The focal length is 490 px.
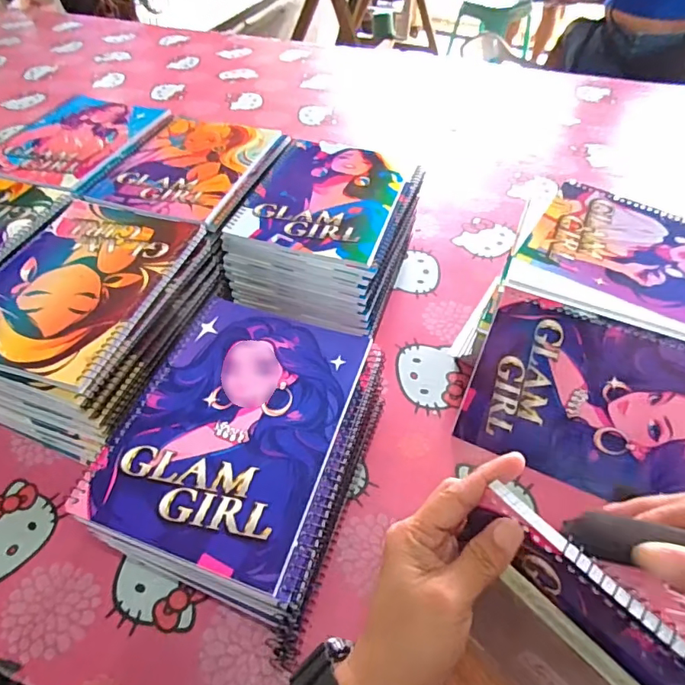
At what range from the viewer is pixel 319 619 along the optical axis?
36.2 cm

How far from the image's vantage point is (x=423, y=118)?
0.88 metres

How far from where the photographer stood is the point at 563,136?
826 millimetres

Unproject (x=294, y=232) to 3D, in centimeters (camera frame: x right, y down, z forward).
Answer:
(-4.7, -10.7, 46.9)

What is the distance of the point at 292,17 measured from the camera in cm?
237.3

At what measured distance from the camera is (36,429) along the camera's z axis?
0.42 meters

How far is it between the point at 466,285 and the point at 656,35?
1364 millimetres

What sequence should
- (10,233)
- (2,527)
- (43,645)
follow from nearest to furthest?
(43,645) < (2,527) < (10,233)

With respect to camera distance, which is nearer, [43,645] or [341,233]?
[43,645]

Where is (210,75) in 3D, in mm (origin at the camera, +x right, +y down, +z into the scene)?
(-282, -567, 1002)

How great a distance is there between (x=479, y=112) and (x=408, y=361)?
0.62 meters

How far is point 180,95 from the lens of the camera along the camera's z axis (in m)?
0.93

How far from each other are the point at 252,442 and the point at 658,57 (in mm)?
1718

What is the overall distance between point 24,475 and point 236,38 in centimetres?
109.8

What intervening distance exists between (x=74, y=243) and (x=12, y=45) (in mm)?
1035

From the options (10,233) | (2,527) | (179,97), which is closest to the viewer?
(2,527)

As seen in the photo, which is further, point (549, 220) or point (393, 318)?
point (393, 318)

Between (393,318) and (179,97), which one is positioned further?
(179,97)

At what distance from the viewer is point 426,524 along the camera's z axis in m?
0.28

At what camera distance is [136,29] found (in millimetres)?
1215

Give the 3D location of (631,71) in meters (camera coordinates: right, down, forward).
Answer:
(0.871, -0.821, 1.469)

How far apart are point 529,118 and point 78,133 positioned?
741 millimetres

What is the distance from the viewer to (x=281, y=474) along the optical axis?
330 millimetres
